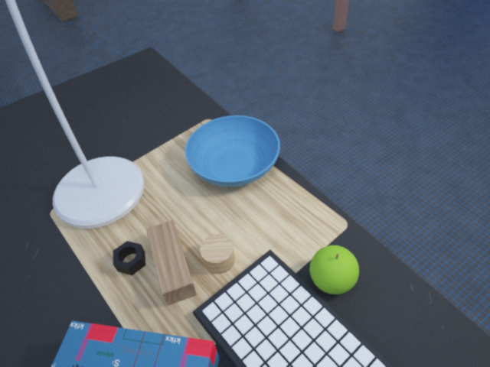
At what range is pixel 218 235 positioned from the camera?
1.677 feet

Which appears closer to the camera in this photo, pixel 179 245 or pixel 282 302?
pixel 282 302

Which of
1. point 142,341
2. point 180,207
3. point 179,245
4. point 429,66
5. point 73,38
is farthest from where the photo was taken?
point 73,38

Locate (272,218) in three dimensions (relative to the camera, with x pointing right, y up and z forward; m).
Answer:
(0.040, -0.052, 0.561)

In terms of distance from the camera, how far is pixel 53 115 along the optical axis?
2.493 feet

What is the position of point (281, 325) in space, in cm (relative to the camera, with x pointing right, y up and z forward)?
(4.3, -16.6, 44.4)

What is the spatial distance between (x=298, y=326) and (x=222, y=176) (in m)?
0.269

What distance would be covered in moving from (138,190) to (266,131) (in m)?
0.230

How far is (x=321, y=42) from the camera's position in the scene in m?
2.123

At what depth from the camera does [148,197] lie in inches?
23.72

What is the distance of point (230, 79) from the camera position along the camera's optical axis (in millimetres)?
1944

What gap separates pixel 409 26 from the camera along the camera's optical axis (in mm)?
2176

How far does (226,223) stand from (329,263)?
173mm

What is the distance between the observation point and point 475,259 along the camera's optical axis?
1211mm

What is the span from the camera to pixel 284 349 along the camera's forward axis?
1.390 ft

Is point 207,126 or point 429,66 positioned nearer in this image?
point 207,126

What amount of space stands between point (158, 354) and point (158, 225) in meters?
0.178
